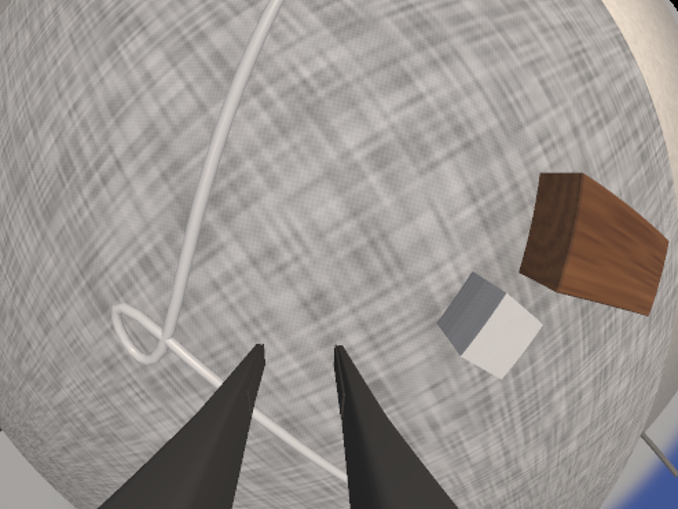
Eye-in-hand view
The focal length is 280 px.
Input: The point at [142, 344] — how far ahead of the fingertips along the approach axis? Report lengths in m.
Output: Around 0.011 m to go.
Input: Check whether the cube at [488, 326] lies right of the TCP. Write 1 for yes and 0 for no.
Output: 1
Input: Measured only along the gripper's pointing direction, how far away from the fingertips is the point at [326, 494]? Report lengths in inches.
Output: 0.4 in.
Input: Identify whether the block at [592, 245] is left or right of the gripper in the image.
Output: From what I can see, right.
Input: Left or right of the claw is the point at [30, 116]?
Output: Left, no doubt.
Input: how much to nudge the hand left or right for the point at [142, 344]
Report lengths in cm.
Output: From here, 8.4 cm left.
